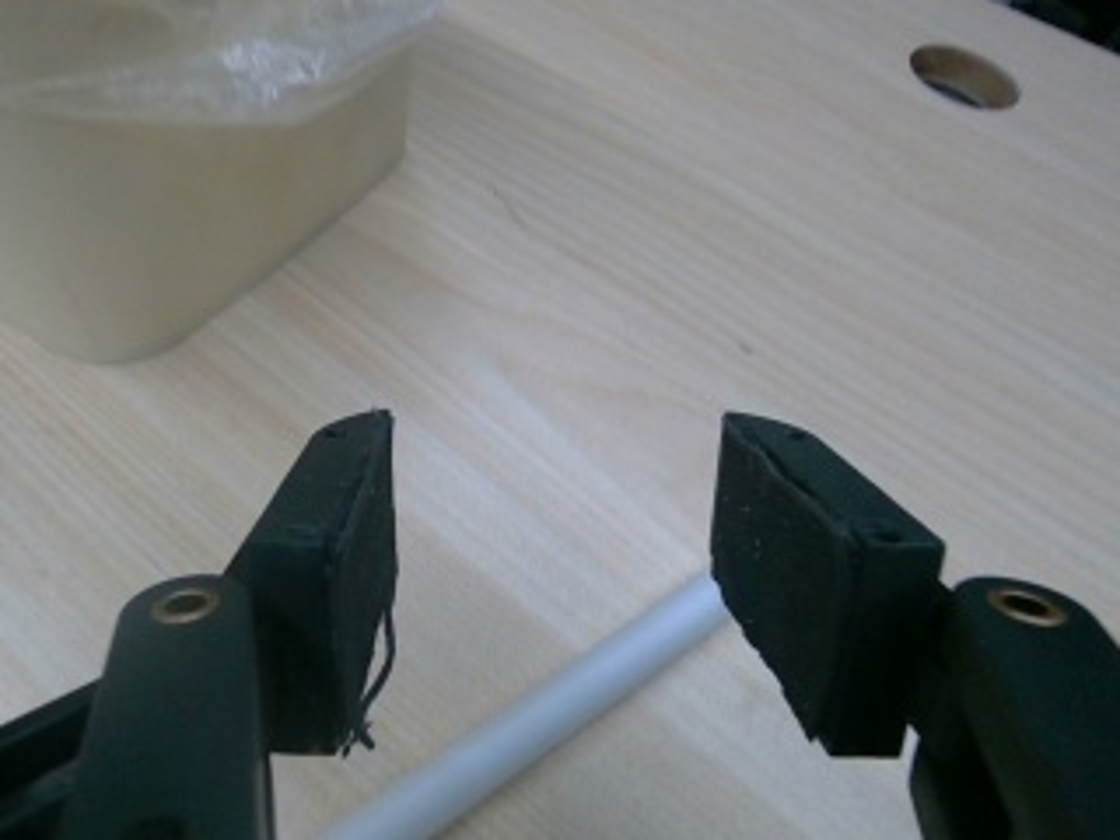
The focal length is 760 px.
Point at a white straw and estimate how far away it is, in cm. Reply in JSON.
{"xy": [509, 743], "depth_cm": 15.8}
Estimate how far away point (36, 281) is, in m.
0.178
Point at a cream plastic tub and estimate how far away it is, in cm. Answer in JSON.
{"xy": [106, 176], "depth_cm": 15.3}
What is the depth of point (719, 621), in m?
0.183
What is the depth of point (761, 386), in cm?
22.5
